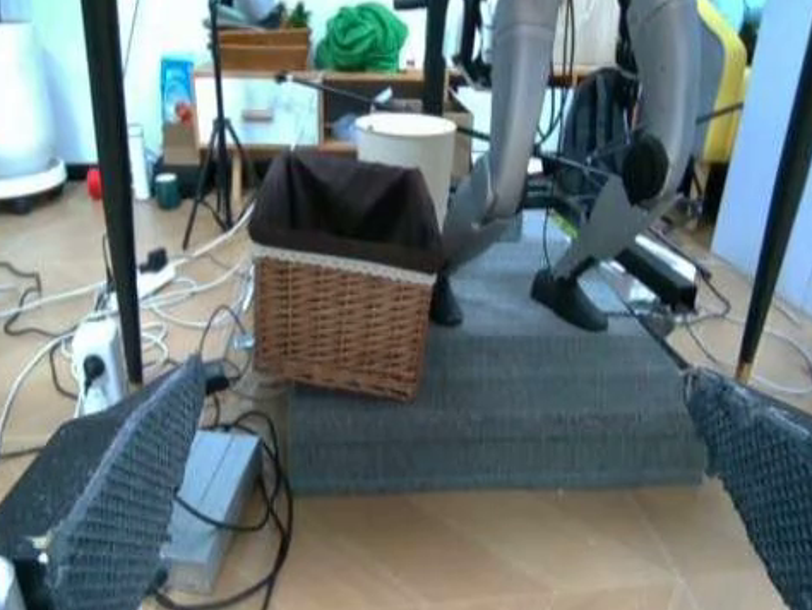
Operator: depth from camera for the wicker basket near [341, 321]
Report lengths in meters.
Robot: 0.943 meters
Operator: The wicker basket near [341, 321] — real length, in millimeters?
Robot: 290 millimeters
